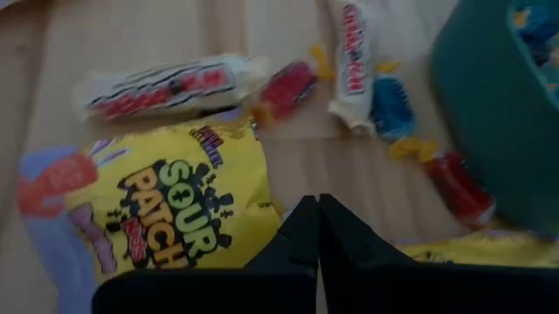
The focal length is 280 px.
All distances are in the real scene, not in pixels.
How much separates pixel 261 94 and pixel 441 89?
0.097m

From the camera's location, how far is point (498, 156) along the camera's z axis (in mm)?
122

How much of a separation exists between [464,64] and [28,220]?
0.184 m

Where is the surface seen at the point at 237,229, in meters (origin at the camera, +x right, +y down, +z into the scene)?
(-0.015, 0.024, 0.095)

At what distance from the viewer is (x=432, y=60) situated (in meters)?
0.159

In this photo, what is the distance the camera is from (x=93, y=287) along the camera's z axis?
9.0 cm

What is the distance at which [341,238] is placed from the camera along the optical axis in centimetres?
7.1

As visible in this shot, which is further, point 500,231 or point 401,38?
point 401,38

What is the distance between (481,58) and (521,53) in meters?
0.018

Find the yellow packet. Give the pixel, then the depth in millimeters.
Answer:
[166,214], 93 millimeters

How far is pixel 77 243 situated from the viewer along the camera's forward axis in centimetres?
9.1

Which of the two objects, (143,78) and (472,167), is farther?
(472,167)

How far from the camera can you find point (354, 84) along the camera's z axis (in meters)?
0.130

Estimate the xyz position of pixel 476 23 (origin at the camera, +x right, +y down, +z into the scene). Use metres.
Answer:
(0.084, -0.059, 0.122)

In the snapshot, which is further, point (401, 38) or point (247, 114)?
point (401, 38)

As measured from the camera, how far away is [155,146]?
100 millimetres

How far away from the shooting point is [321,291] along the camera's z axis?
0.364ft

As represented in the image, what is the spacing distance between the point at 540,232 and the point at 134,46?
0.203 m
